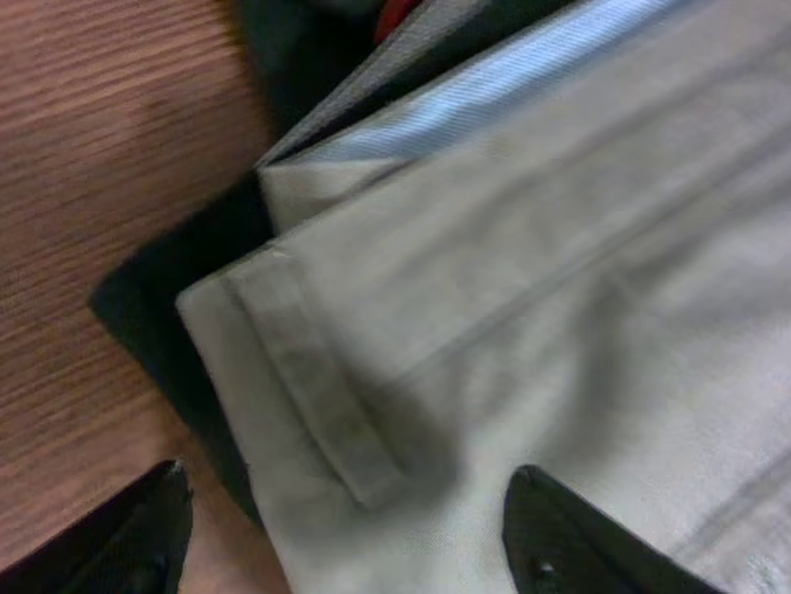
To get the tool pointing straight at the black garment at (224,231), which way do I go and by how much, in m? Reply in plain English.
Pointing the fingers straight at the black garment at (224,231) calls for a shift of 0.033 m to the left and 0.027 m up.
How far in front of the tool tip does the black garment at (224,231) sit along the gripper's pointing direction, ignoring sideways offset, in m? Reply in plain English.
The forward distance from the fingertips along the tool axis to the black garment at (224,231) is 0.067 m.
